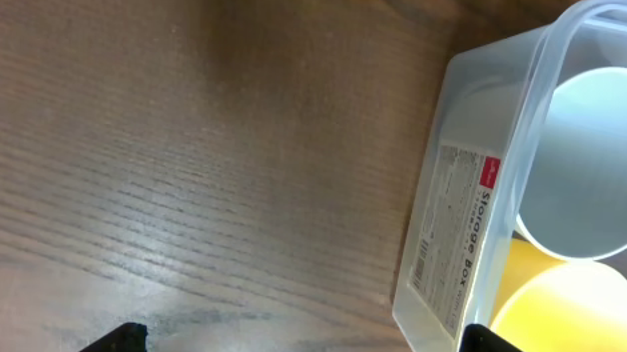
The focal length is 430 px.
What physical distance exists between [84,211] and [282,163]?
0.351 feet

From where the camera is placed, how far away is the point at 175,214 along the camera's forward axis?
23.2cm

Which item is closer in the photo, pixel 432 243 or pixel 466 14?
pixel 432 243

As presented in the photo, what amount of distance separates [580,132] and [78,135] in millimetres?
248

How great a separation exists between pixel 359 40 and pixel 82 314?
0.212 meters

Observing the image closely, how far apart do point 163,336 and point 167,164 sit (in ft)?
0.330

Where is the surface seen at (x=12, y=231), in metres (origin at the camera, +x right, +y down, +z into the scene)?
(-0.156, 0.029, 0.216)

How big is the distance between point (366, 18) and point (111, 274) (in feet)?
0.638

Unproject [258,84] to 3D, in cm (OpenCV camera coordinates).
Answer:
(-2.9, -4.8, 22.8)

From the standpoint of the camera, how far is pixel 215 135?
22.8 centimetres

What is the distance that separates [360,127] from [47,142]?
0.534 ft

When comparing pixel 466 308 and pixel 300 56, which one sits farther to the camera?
pixel 300 56

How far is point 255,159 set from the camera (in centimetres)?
23.5

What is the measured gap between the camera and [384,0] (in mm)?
233

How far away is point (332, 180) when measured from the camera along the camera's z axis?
246mm

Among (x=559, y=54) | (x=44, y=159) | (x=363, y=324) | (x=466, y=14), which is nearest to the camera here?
(x=559, y=54)

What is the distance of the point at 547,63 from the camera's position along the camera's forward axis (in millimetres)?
155

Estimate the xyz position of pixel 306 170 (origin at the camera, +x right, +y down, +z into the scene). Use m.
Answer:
(-0.004, -0.003, 0.242)

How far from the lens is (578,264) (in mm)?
182

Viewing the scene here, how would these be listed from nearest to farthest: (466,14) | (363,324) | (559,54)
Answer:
(559,54), (466,14), (363,324)

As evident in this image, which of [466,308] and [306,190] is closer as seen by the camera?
[466,308]

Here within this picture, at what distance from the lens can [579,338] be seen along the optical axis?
201 millimetres

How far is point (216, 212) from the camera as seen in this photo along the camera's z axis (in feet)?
0.774
